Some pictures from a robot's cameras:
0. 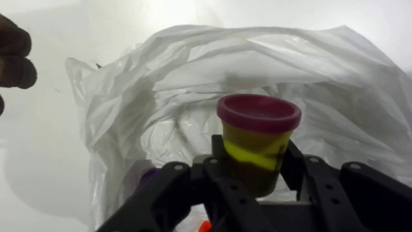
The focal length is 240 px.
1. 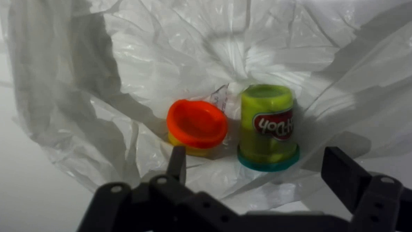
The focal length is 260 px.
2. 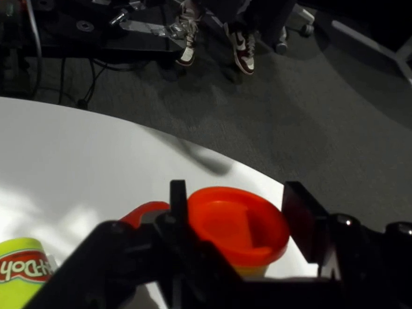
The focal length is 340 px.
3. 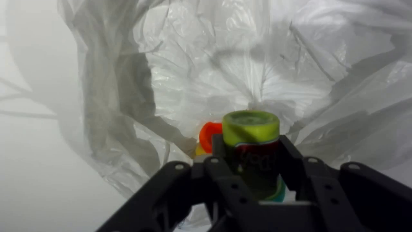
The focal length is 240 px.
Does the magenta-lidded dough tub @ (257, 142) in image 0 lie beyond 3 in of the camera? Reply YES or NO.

YES

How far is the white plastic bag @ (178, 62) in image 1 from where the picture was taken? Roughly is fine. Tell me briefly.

Roughly 8 in.

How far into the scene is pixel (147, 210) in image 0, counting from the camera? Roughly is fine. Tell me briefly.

That's 4 in.

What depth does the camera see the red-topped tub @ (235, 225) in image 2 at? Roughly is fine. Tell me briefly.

Approximately 6 in.

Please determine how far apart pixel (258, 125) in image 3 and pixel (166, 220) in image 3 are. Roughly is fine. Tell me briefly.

About 3 in.

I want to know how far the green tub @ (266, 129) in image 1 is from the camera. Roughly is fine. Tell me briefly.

7 in, roughly.

